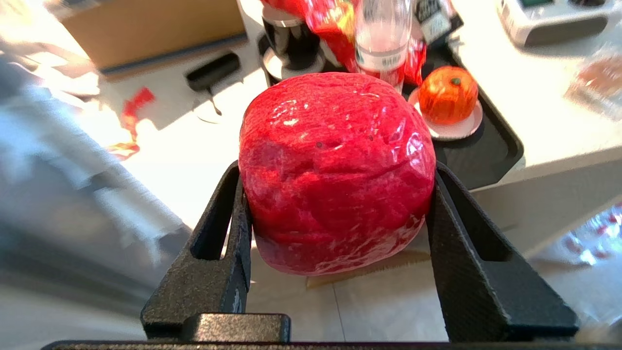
camera-to-point (118,145) distance: 508 millimeters.
distance from point (118,145) to point (133,165): 58 millimeters.
depth reading for point (133,165): 482 millimeters.
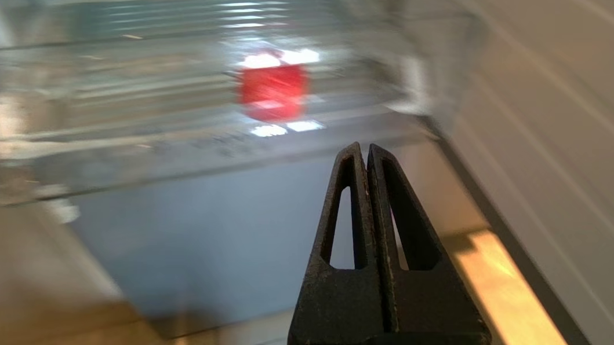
camera-to-point (496,212) distance: 369 millimeters.
distance from point (425,121) to point (43,2): 508 millimeters.
depth reading for point (79,25): 513 millimeters.
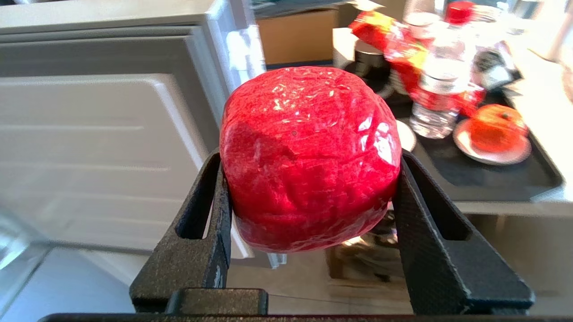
camera-to-point (504,63) distance: 541 millimeters.
distance from point (19,198) to point (58,31): 295 millimeters.
depth reading for point (19,198): 372 millimeters.
